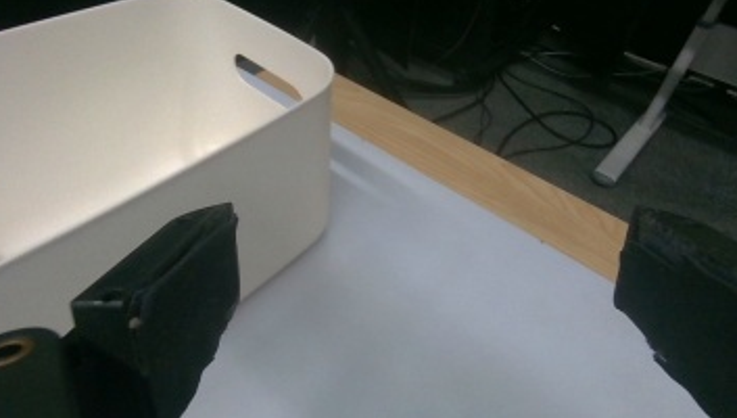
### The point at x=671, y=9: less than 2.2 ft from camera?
no

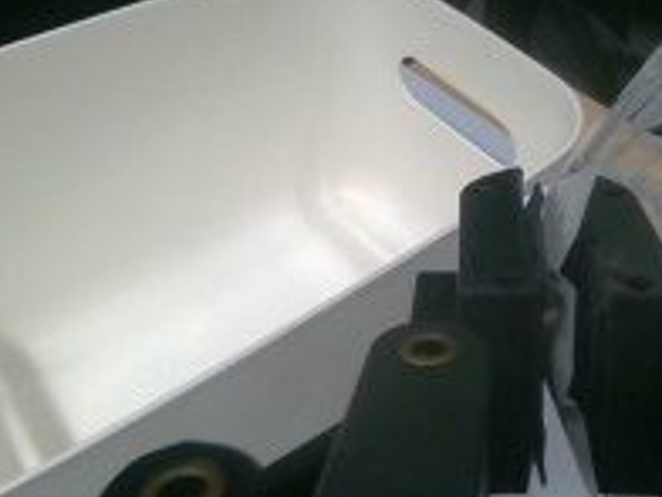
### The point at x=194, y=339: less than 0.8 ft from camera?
no

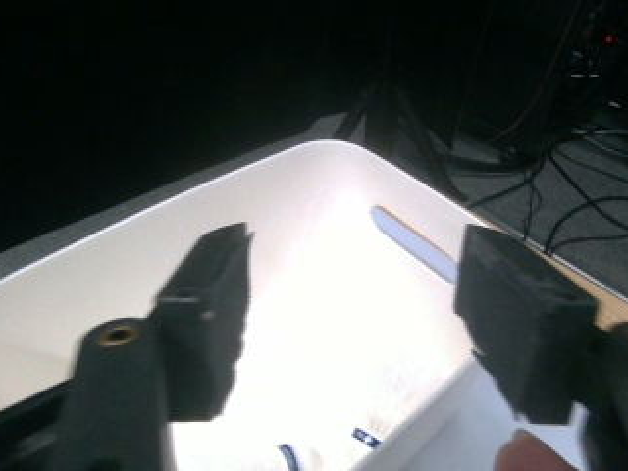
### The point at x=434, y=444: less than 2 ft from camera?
yes

